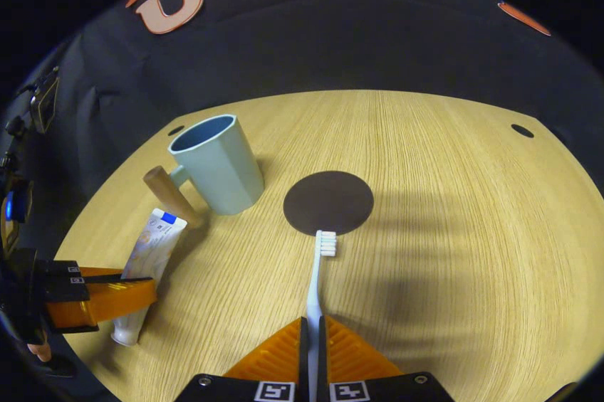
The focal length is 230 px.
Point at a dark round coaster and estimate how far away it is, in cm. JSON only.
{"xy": [327, 203], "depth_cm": 20.4}
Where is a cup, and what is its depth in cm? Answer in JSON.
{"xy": [211, 152], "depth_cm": 15.5}
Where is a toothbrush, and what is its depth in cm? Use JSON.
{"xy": [325, 241], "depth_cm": 17.1}
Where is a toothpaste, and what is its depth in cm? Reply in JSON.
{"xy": [160, 234], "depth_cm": 15.9}
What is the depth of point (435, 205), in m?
0.18
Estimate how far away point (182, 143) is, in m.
0.18
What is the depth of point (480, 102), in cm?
31.4
